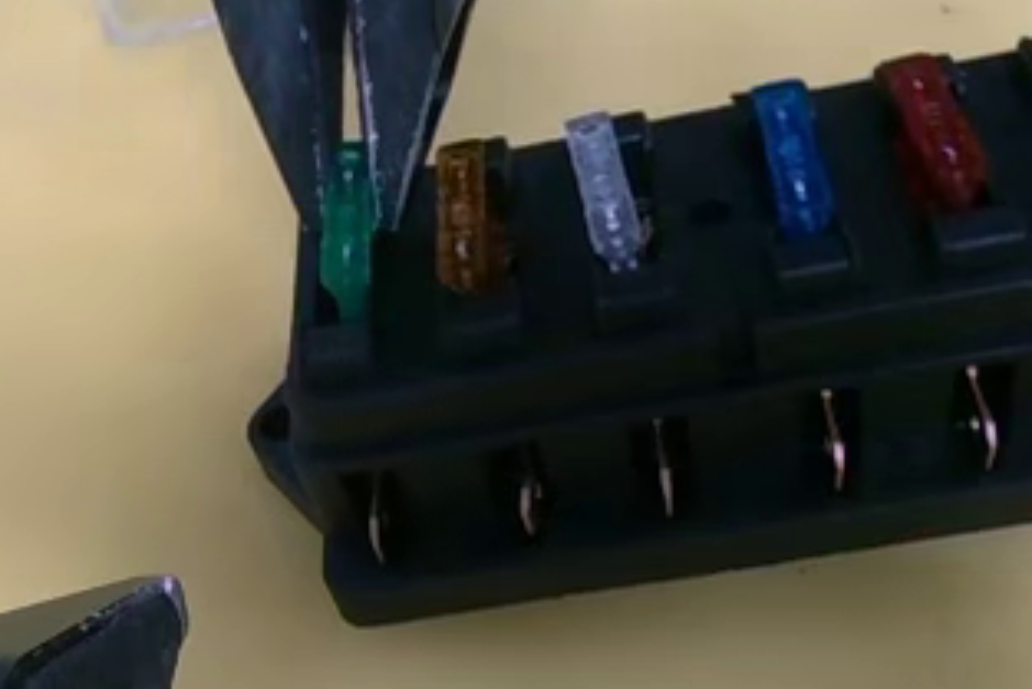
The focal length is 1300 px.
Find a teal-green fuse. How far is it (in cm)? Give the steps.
Location: (351, 199)
Opposite edges: (341, 317), (355, 143)
Size in pixels = √((355 - 341)² + (317 - 143)²) = 175 px
Real size ≈ 1.7 cm
Distance = focal length · real size / size in pixels = 1300 · 1.7 / 175 = 12.6 cm
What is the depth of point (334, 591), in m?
0.141
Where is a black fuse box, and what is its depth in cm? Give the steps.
Location: (957, 341)
Opposite edges: (711, 111), (780, 558)
Size in pixels = √((780 - 711)² + (558 - 111)²) = 452 px
Real size ≈ 4.8 cm
Distance = focal length · real size / size in pixels = 1300 · 4.8 / 452 = 13.8 cm
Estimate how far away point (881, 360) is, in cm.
12.9
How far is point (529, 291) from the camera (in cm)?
13.1
